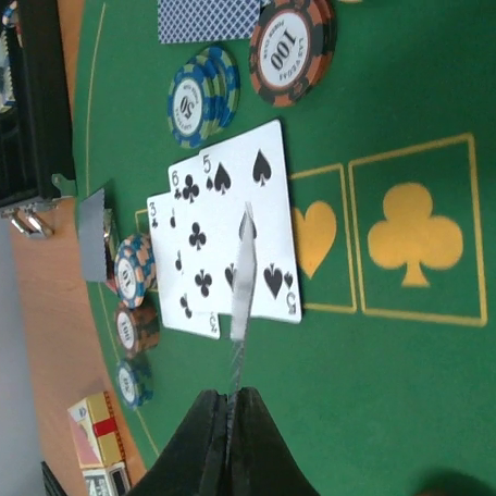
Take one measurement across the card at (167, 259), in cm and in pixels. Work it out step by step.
Real size ~ 9.0 cm
Endpoints: (146, 202), (195, 333)
Size in the image = sqrt((195 - 146)**2 + (333 - 202)**2) = 140 px
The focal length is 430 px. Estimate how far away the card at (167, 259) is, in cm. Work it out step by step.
Depth = focal length * real size / size in the image = 430 * 9.0 / 140 = 27.6 cm
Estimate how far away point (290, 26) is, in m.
0.155
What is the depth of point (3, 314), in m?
0.735
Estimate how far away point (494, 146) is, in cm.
11.4
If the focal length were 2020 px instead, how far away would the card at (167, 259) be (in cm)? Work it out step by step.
Depth = focal length * real size / size in the image = 2020 * 9.0 / 140 = 129.9 cm
